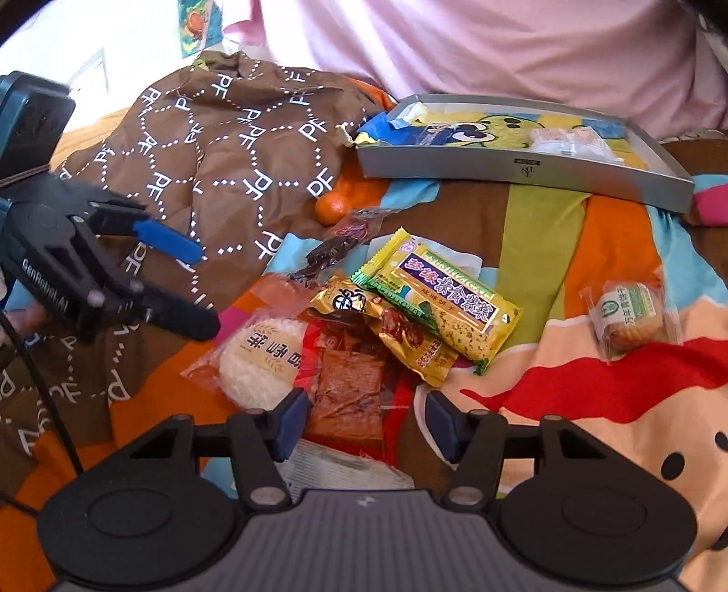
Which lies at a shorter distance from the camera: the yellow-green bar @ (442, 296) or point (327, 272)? The yellow-green bar @ (442, 296)
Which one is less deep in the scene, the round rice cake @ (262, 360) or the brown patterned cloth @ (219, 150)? The round rice cake
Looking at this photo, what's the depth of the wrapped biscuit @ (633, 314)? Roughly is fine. About 7 in
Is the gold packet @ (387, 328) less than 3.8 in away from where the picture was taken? Nope
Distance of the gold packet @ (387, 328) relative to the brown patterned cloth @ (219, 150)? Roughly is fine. About 11 in
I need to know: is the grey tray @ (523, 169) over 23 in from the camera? Nope
